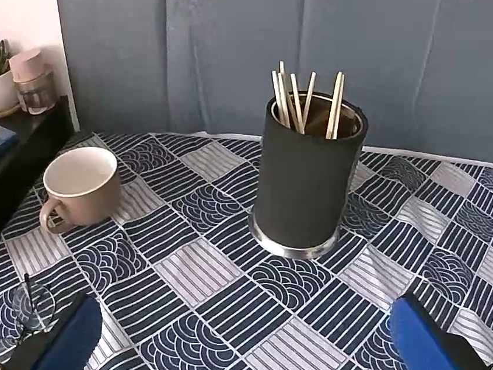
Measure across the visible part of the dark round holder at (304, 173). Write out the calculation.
Actual size ≈ 19.3 cm
Edge pixels: (296, 257), (320, 94)
Size in pixels = sqrt((320 - 296)^2 + (257 - 94)^2) = 165 px
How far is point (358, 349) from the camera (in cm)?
33.3
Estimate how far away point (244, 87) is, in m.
0.543
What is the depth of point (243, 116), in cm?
57.8
